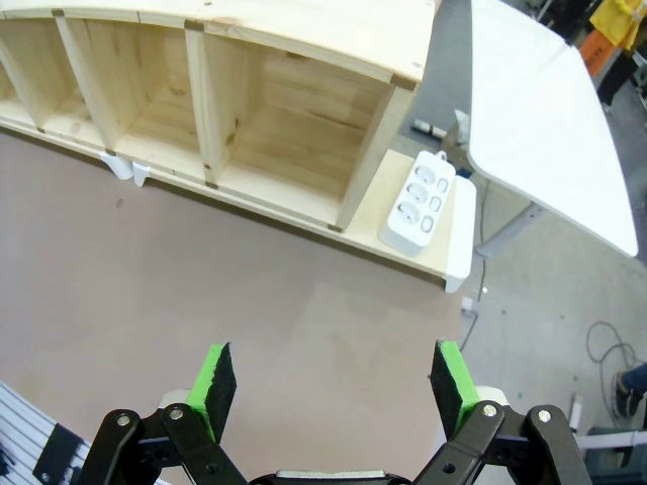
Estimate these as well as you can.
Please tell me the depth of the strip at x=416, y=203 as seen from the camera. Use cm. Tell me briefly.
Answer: 52.8 centimeters from the camera.
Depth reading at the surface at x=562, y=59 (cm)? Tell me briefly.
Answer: Somewhere near 113.3 centimeters.
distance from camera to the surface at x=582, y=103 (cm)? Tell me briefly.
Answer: Approximately 100.7 centimeters.
